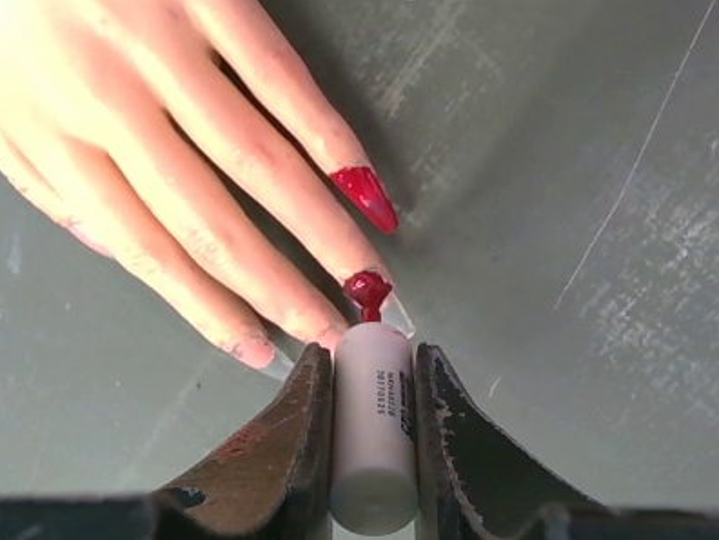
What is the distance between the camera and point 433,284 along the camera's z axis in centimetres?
19.3

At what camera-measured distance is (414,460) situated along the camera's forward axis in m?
0.117

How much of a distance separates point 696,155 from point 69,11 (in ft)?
0.476

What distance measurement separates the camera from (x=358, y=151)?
0.166 m

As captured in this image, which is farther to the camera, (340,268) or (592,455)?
(592,455)

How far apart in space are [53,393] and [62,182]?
3.56 inches

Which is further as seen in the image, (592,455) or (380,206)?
(592,455)

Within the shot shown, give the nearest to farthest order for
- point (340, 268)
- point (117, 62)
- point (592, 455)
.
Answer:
point (117, 62), point (340, 268), point (592, 455)

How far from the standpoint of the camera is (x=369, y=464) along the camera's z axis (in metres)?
0.112

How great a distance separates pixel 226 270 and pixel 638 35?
11.3cm

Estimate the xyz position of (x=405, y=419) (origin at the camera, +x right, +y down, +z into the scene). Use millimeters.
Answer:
(8, 26, 123)

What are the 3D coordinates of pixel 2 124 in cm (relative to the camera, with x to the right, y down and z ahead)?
(-8.6, -3.5, 17.5)

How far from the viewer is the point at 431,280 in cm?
19.2

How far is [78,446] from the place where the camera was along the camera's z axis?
9.44 inches

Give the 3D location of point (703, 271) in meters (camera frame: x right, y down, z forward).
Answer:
(0.087, 0.000, 0.175)

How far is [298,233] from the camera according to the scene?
0.569 ft

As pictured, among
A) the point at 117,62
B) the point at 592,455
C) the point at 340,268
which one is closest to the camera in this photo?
the point at 117,62

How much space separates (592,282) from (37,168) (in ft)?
0.466

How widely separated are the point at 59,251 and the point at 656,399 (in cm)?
17.7

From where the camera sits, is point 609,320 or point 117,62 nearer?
point 117,62

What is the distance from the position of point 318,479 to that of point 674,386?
0.132 m

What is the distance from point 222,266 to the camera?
0.579 feet

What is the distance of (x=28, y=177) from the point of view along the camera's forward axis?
7.47 inches
